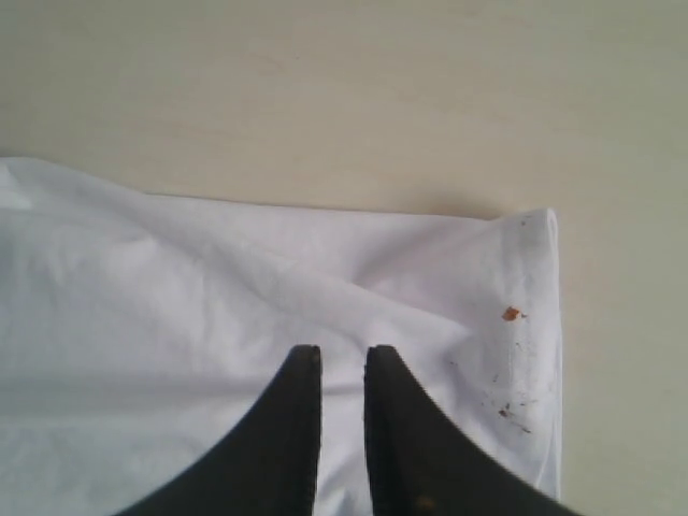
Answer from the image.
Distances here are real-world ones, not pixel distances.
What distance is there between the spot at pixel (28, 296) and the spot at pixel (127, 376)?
roughly 2.8 in
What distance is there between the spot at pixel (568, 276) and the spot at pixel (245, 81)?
roughly 7.8 in
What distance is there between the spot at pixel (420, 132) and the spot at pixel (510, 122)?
roughly 1.8 in
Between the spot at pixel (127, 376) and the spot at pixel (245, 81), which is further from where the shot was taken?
the spot at pixel (245, 81)
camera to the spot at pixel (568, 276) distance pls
roughly 10.0 in
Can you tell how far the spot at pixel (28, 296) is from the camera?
roughly 10.7 in
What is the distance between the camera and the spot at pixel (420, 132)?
roughly 11.0 in
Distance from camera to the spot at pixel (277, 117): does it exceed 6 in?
yes
